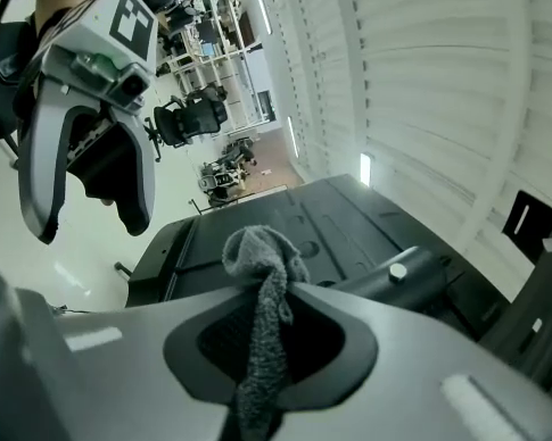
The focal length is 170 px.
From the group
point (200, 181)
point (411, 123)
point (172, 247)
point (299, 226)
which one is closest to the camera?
point (299, 226)

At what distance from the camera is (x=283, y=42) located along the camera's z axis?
2.995 meters

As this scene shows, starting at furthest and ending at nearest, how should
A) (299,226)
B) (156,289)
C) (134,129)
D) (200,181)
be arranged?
(200,181), (156,289), (299,226), (134,129)

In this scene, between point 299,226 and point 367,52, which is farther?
point 367,52

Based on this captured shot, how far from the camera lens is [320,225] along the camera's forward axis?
256mm

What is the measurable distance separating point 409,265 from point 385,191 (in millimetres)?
2480

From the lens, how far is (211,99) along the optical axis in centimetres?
199.8

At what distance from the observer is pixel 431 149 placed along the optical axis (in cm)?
115.4

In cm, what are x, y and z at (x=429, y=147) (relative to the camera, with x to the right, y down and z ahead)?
(142.5, -63.1, 117.0)

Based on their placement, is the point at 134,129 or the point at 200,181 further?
the point at 200,181

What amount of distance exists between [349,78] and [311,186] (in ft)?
6.563

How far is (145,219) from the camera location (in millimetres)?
118

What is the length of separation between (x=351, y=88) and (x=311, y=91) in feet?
5.145

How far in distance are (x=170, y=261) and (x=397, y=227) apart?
524 mm

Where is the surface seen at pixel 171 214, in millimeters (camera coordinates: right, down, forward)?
(-1480, -59, 2229)

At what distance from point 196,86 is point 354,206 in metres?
5.081

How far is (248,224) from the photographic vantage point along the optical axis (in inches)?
18.37

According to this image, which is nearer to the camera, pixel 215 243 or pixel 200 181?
pixel 215 243

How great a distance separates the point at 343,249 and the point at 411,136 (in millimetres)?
1904

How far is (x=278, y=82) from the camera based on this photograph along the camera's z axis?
12.400 feet

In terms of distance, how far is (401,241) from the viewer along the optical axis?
0.951 feet

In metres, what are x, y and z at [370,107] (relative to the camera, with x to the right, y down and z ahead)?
(1.197, -1.389, 1.704)

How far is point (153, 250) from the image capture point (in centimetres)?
41.5
